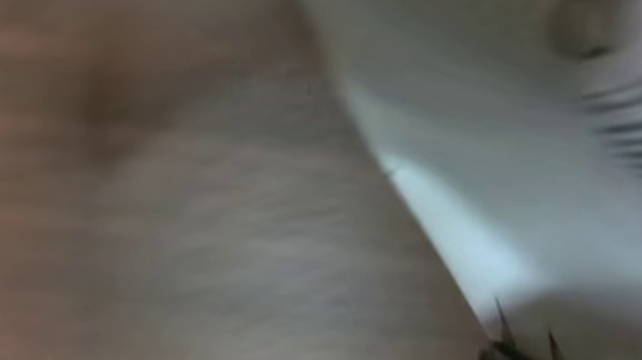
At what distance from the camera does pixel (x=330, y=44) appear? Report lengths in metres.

0.101 metres

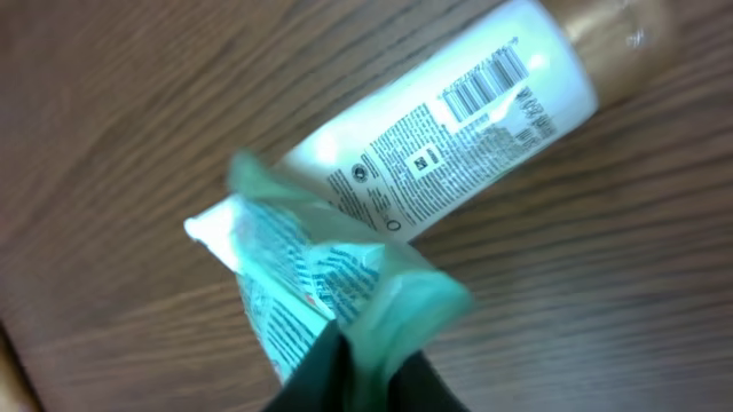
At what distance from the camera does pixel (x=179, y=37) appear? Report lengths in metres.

0.204 metres

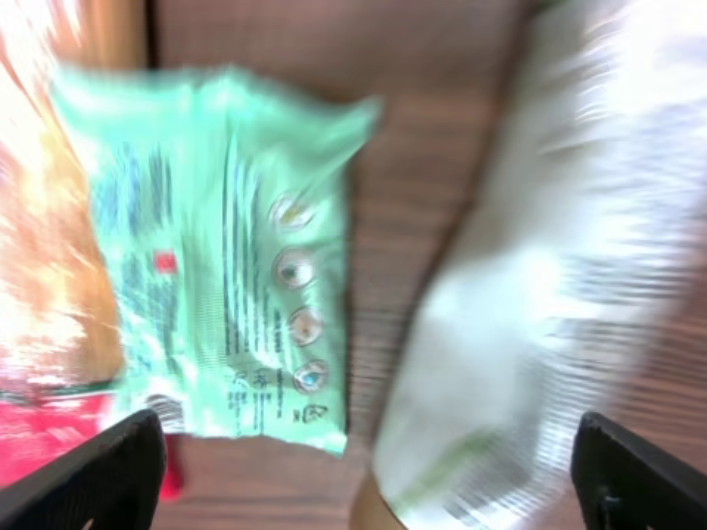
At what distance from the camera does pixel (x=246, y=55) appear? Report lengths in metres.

0.142 metres

